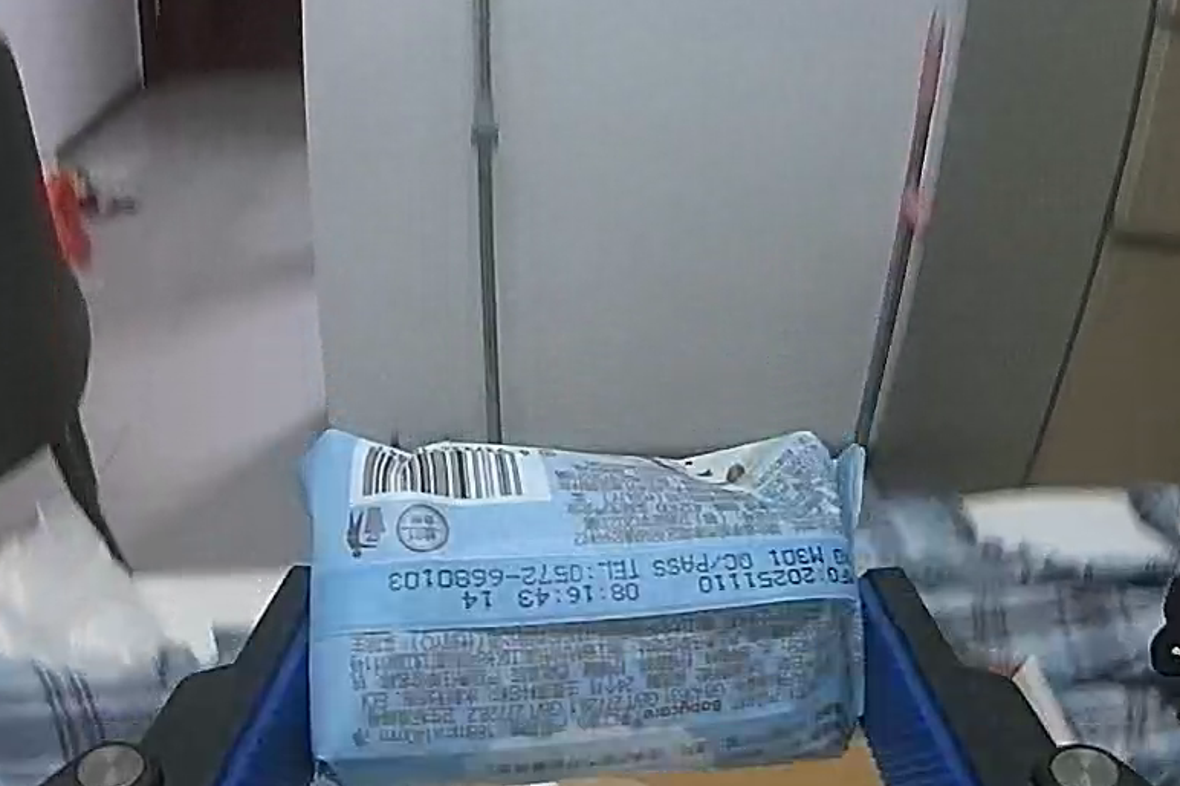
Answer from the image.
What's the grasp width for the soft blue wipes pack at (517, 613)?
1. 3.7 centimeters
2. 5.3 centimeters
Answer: 1.
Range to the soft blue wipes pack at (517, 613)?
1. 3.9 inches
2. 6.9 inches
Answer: 1.
